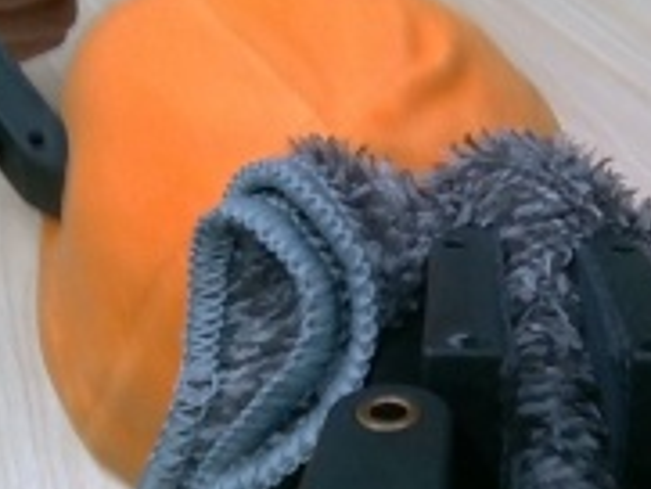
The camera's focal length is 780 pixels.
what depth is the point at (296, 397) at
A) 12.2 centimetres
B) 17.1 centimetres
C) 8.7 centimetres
C
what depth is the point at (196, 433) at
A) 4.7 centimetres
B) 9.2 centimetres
B
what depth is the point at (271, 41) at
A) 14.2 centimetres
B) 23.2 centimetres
A
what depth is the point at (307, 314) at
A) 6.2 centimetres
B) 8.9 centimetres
B
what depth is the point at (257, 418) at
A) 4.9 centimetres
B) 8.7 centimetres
B
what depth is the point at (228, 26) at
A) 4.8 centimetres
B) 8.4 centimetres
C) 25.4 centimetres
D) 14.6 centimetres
D
